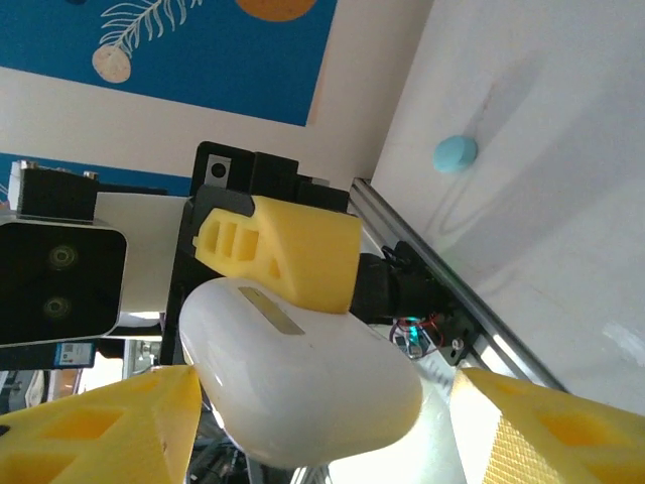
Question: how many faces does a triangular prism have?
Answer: a triangular prism has five faces.

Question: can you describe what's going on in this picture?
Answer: yellow gripper fingers surround a glossy white rounded object, with black and metal equipment, a blue picture with a leaf design and a small light blue round thing on a pale surface in view.

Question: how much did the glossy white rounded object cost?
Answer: i can't tell its price from the photo.

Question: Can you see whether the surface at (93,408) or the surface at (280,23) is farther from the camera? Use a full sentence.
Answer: Checking the surface at (93,408) against the surface at (280,23), the farther from the camera turns out to be the surface at (280,23).

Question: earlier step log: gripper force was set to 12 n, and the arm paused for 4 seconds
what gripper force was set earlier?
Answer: 12 n

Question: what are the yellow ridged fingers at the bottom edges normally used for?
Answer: gripping and holding things

